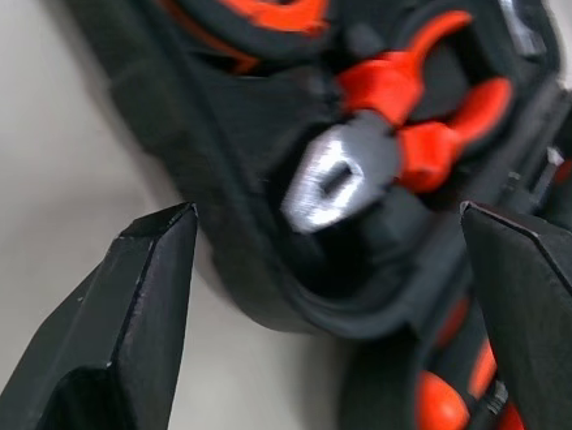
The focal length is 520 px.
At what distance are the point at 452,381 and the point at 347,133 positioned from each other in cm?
7.5

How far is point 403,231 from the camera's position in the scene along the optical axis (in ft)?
0.493

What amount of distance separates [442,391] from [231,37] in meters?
0.108

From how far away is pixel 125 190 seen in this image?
121mm

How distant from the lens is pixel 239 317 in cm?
13.3

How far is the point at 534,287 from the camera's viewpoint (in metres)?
0.076

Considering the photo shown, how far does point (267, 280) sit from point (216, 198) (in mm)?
22

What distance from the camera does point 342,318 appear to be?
0.125 m

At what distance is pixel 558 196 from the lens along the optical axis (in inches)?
8.89

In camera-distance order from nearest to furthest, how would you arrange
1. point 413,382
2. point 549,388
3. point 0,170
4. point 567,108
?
point 549,388
point 0,170
point 413,382
point 567,108

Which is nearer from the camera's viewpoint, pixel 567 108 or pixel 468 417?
pixel 468 417

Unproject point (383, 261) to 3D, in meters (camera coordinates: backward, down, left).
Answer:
(-0.146, 0.013, -0.027)

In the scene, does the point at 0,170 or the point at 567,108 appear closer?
the point at 0,170

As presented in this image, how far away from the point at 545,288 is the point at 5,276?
9.6 centimetres

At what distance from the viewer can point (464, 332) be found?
0.155m

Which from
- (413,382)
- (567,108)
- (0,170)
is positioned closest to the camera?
(0,170)

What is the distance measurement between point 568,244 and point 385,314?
63mm

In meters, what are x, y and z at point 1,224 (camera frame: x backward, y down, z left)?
(-0.103, 0.002, 0.057)

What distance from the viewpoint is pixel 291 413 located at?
137mm

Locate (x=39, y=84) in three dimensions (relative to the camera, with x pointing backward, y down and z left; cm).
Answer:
(-11.4, -2.9, 5.5)

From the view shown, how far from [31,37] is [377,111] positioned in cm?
9.4

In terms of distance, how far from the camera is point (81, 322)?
6.6 cm

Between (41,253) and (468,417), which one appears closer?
(41,253)
